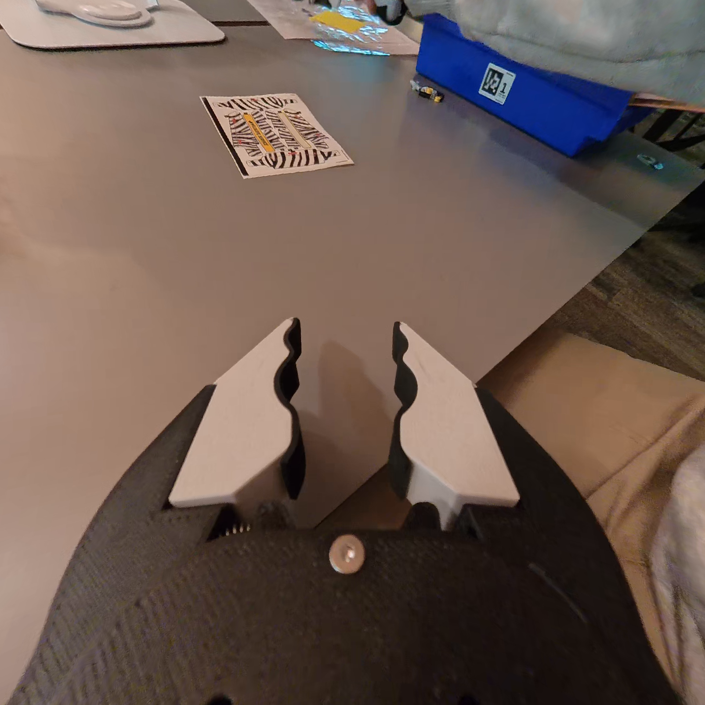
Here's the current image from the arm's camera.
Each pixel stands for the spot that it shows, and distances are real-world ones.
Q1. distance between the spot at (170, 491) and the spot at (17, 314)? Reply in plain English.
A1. My estimate is 17.3 cm.

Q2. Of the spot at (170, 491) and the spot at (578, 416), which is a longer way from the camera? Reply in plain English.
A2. The spot at (578, 416) lies farther out.

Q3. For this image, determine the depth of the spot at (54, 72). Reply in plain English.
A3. 28.6 cm, roughly.

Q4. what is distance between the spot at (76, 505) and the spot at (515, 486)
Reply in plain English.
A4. It's about 15.9 cm.

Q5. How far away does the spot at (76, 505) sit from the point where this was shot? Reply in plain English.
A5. Close to 11.9 cm.

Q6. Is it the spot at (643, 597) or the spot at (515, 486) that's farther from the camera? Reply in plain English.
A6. Farther: the spot at (643, 597)

